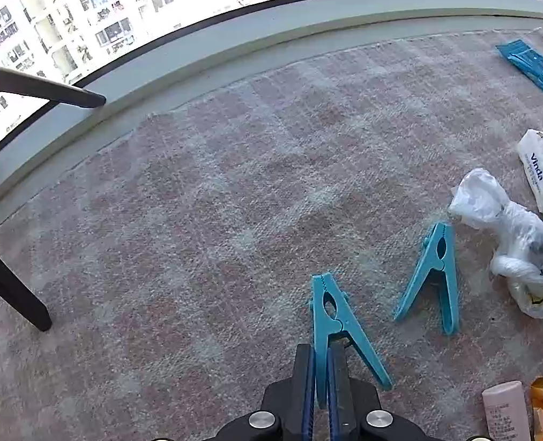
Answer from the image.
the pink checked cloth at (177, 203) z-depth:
18 cm
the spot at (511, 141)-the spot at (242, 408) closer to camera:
the spot at (242, 408)
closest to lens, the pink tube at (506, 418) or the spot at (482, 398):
the pink tube at (506, 418)
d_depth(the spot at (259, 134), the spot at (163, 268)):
3 cm
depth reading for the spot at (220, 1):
23 cm
